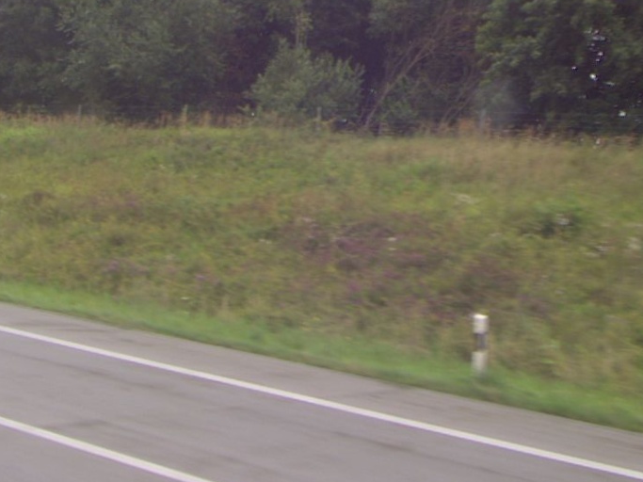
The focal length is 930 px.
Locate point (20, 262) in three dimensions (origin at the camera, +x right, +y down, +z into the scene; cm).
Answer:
(-736, 51, 2282)

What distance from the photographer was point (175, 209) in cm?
2433

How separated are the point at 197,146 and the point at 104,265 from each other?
8350mm

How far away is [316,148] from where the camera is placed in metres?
27.8

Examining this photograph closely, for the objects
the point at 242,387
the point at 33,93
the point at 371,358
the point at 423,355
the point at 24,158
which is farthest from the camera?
the point at 33,93

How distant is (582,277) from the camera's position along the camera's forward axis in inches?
700

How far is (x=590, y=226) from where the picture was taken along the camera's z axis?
19.6 meters

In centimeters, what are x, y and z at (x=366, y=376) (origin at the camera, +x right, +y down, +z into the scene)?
(63, 181, 1286)

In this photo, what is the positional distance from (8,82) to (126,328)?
39.5m

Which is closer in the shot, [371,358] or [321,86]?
[371,358]

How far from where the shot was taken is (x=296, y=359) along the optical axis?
13592 mm

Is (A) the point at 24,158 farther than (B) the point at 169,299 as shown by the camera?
Yes

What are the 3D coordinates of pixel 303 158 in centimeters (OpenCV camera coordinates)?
(-51, -231, 2717)

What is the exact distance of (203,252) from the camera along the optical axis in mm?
21614

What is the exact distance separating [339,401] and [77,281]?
12.3m

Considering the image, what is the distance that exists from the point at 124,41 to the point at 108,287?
25765 millimetres

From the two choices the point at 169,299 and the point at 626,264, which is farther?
the point at 169,299

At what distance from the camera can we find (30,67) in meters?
51.1

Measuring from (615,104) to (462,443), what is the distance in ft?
99.7

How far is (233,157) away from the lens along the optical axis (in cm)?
2803

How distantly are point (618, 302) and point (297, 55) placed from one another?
2665 centimetres

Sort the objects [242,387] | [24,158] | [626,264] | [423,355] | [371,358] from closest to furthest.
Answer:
1. [242,387]
2. [371,358]
3. [423,355]
4. [626,264]
5. [24,158]

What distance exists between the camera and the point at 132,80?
41459mm
